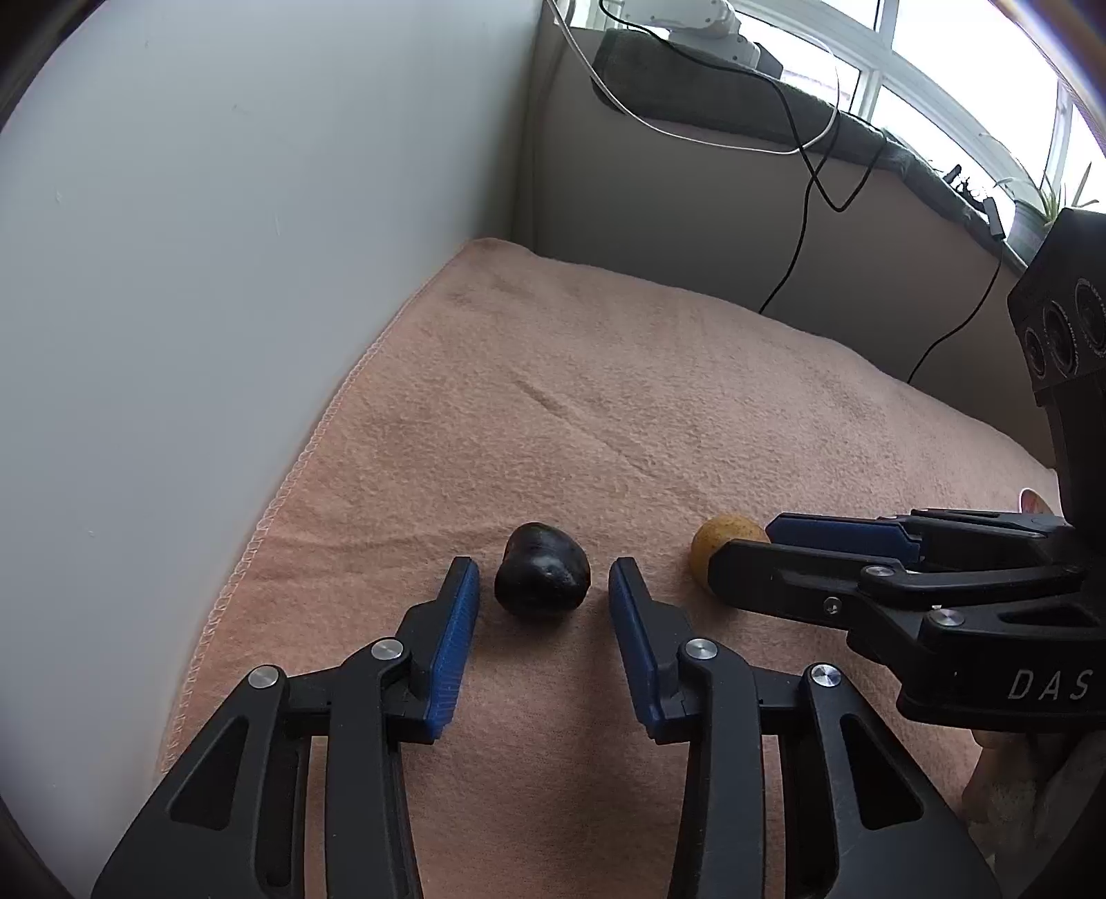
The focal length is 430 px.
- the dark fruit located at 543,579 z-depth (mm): 107
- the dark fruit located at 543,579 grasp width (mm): 24
